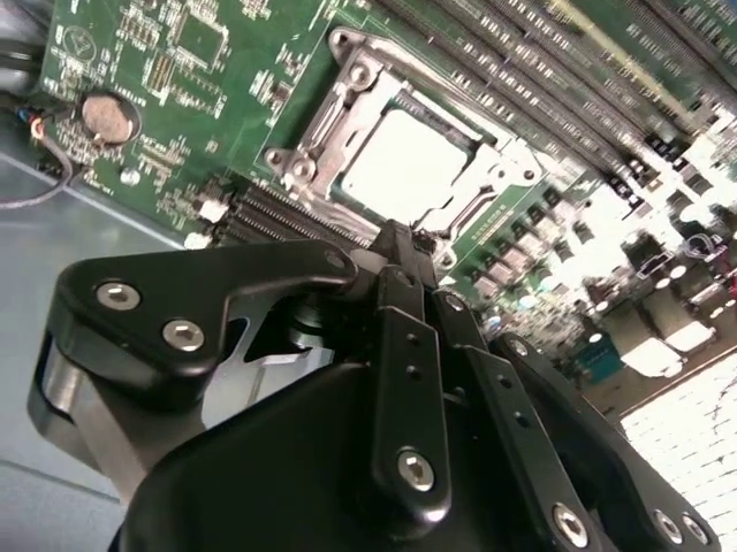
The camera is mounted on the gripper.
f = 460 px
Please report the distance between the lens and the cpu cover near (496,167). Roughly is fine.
19 centimeters

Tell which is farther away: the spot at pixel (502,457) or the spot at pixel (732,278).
The spot at pixel (732,278)

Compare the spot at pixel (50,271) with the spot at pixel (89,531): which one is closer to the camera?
The spot at pixel (89,531)

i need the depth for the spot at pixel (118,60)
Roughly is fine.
18 centimeters

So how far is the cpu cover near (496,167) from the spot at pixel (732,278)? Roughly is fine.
12 centimeters

